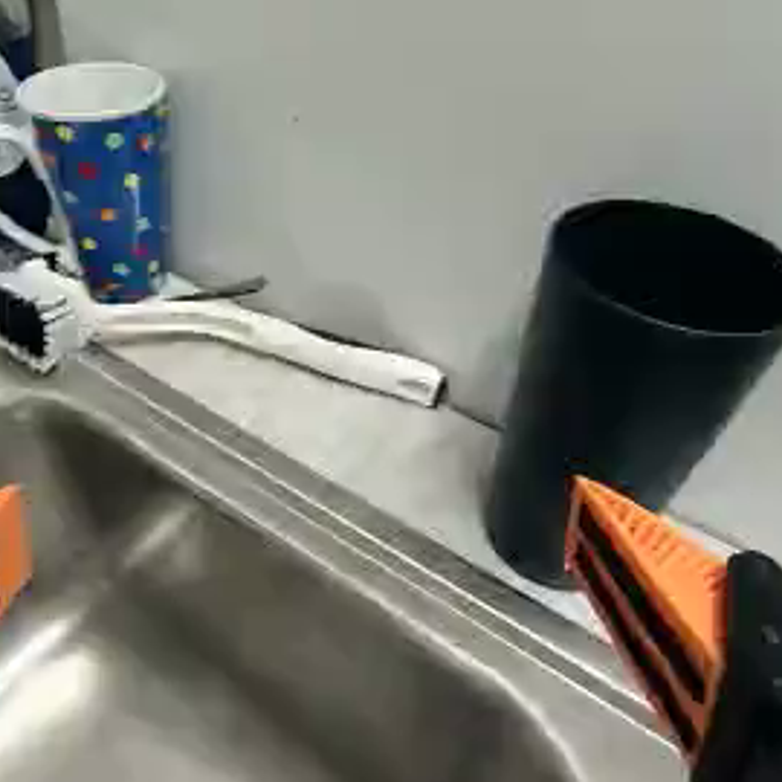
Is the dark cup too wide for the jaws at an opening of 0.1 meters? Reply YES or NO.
NO
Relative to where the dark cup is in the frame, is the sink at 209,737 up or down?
down
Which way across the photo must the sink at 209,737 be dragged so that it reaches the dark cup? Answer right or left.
right
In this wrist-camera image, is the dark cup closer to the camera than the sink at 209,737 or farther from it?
closer
